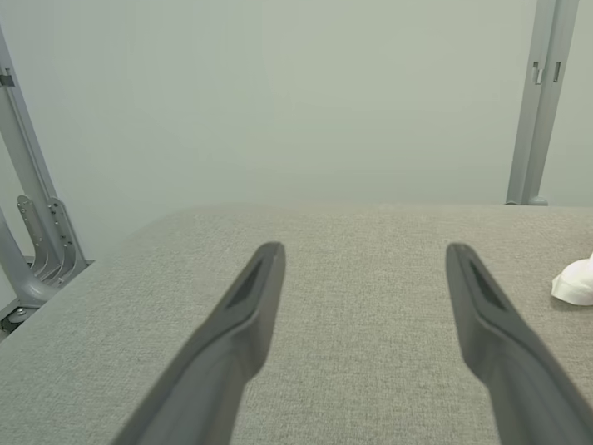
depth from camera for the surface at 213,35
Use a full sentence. The camera is separated from the surface at 213,35 by 753 mm.
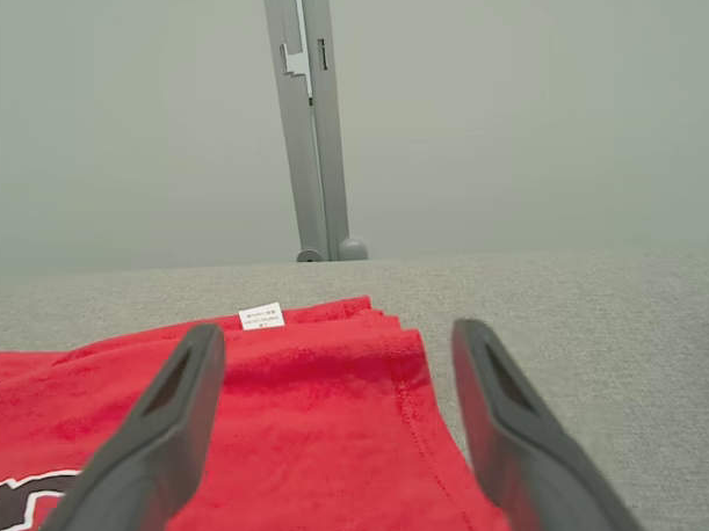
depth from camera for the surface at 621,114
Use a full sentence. The camera is separated from the surface at 621,114 by 707 mm.
